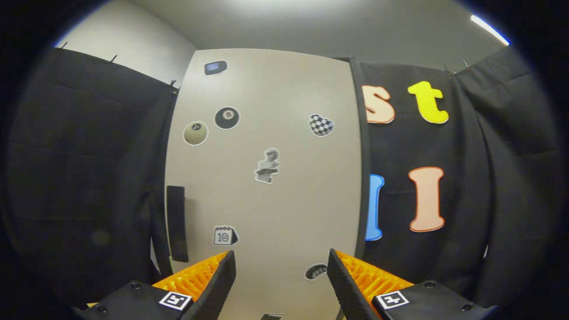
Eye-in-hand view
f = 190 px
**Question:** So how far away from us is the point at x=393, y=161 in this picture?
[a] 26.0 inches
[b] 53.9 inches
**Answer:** [a]

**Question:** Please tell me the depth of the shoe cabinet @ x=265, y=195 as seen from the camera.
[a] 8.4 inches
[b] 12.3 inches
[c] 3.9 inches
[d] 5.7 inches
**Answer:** [b]

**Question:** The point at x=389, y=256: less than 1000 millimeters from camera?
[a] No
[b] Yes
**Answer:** [b]

